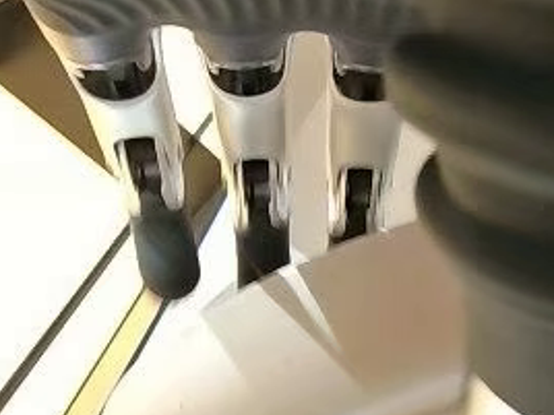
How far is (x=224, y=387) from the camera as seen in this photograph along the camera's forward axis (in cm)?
17.0

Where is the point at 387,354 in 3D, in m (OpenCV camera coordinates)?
(0.027, 0.035, 0.153)

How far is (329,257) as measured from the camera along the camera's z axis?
0.152 metres

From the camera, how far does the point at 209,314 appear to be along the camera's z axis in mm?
167

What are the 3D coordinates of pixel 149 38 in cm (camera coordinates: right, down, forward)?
(-2.1, -2.8, 12.0)

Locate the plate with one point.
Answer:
[302, 391]

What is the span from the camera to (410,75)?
0.066 meters

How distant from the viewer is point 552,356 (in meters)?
0.075

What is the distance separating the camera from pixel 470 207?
2.66 inches

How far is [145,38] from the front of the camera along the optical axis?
11.5cm

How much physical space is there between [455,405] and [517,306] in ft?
0.317

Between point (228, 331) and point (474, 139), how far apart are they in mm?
114

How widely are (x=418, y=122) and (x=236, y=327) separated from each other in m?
0.108

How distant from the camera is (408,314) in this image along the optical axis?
151 mm
